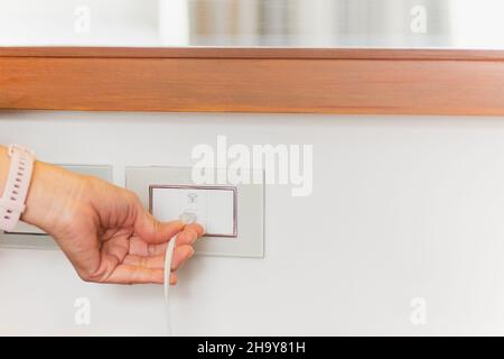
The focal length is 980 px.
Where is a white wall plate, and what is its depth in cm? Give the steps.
Pixel: (211, 210)
Edges: (127, 172), (263, 232)
Apparent size = sqrt((263 - 127)^2 + (232 - 172)^2) = 149 px
Physical size ≈ 12.9 cm
Depth = focal length * physical size / apparent size = 980 * 12.9 / 149 = 84.8 cm
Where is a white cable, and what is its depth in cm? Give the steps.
Pixel: (168, 268)
Edges: (168, 336), (182, 213)
Apparent size = sqrt((182 - 168)^2 + (336 - 213)^2) = 124 px
Physical size ≈ 10.6 cm
Depth = focal length * physical size / apparent size = 980 * 10.6 / 124 = 83.8 cm
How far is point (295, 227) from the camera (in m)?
0.84
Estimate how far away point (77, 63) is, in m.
0.82
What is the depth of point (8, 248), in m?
0.87
